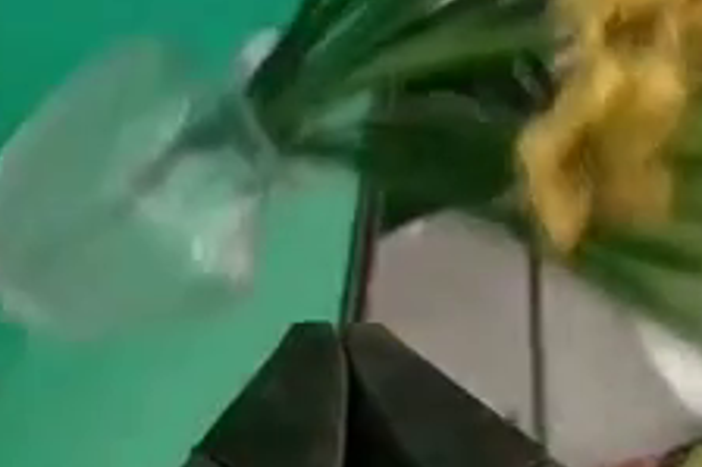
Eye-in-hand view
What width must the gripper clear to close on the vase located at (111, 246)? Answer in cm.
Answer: Best guess: 9.0 centimeters.
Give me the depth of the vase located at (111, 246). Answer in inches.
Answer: The vase located at (111, 246) sits about 11.7 inches away.
